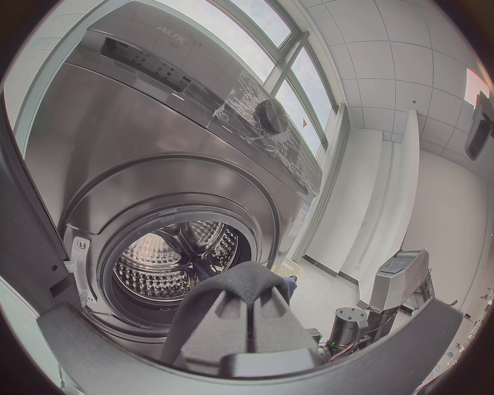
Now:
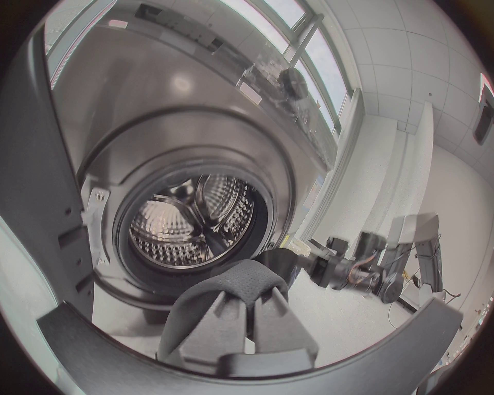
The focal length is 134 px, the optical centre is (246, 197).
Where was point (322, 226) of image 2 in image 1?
[315, 242]
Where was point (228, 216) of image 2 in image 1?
[215, 244]
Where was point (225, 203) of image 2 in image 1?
[210, 233]
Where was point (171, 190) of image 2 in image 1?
hidden
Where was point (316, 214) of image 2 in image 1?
[308, 231]
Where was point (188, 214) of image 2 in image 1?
[175, 243]
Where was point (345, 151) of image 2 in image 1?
[333, 166]
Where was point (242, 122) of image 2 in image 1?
[217, 166]
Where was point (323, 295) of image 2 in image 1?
[317, 310]
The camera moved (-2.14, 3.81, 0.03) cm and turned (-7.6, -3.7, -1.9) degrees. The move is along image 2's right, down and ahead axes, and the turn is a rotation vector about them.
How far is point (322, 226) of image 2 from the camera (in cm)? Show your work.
Same point in image 1: (315, 242)
Lens distortion: too large to triangulate
Depth ≈ 215.1 cm
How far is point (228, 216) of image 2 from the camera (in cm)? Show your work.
Same point in image 1: (215, 244)
Lens distortion: small
With the camera's turn undone = (215, 244) rotated by (7.6, 3.7, 1.9) degrees = (224, 224)
Shift in y = 224 − 216 = 8 px, too small to triangulate
Depth ≈ 61.4 cm
